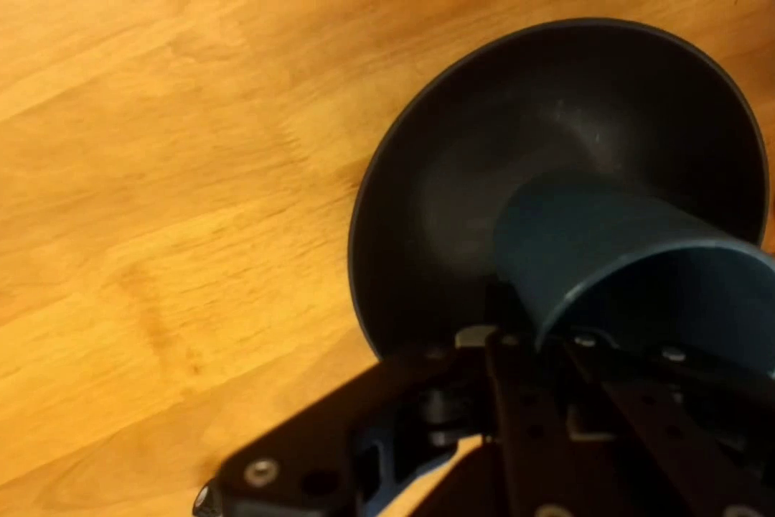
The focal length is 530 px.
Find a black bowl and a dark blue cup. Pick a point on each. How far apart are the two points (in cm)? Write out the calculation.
Black bowl: pixel (586, 98), depth ≈ 23.1 cm
Dark blue cup: pixel (586, 277), depth ≈ 12.9 cm
Gap across the image ≈ 8.2 cm
Depth gap = 23.1 − 12.9 = 10.2 cm
Distance = √(gap across the image² + depth gap²) = √(8.2² + 10.2²) = 13.1 cm
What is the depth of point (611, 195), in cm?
16.2
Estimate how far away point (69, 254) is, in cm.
24.2
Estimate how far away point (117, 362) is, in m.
0.267
